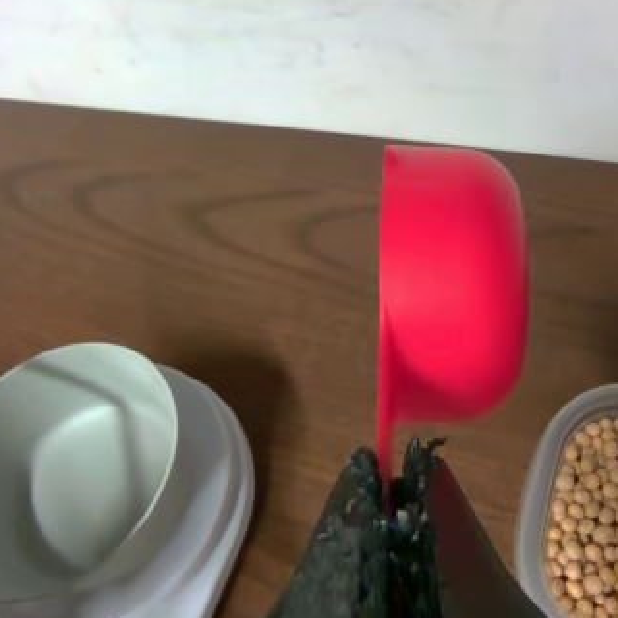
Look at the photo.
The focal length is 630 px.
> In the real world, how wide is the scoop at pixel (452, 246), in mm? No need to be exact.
23
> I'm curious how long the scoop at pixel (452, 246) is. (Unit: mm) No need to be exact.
47
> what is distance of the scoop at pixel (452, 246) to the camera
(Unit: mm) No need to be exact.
97
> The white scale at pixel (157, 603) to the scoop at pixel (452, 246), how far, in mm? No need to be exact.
271
